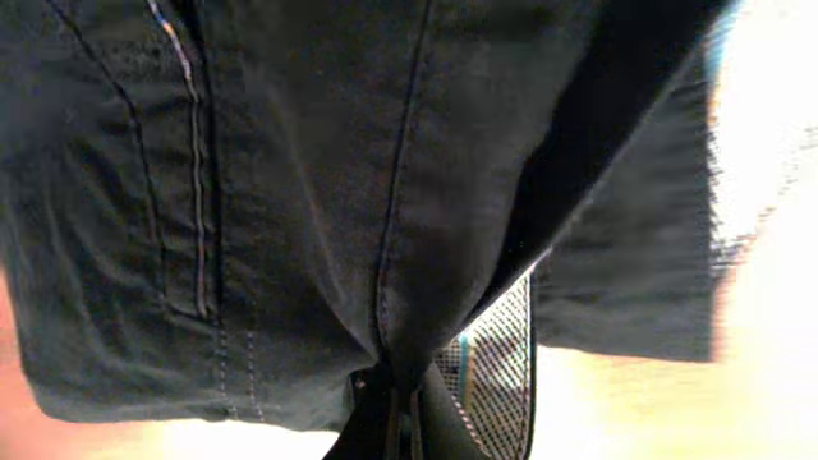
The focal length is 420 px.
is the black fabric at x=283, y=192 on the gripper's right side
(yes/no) No.
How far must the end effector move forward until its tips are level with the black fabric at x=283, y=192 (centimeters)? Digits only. 6.2
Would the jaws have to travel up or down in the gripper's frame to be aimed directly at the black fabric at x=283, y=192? up
